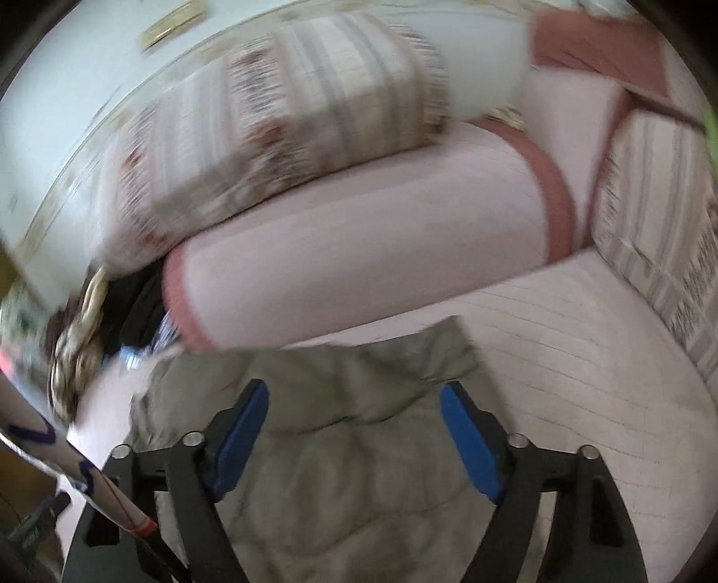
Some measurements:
So how far away from us is the surface at (209,493) in this picture? Measure in cm. Roughly is fine.
Answer:
5 cm from the camera.
Out of the surface at (496,124) and the surface at (352,123), which one is the farther away?
Answer:
That would be the surface at (496,124).
What's farther from the viewpoint: the surface at (203,180) or the surface at (225,244)?
Answer:
That's the surface at (225,244).
For this image, determine the depth of the surface at (524,307). Measure in cm. Roughly is fine.
Answer:
37 cm or so.
the depth at the surface at (536,402)? Measure in cm. Roughly is fine.
Answer:
Close to 27 cm.
In the actual world, the surface at (203,180) is how far from the surface at (536,402)? Measure in cm. Roughly is fine.
Answer:
About 55 cm apart.
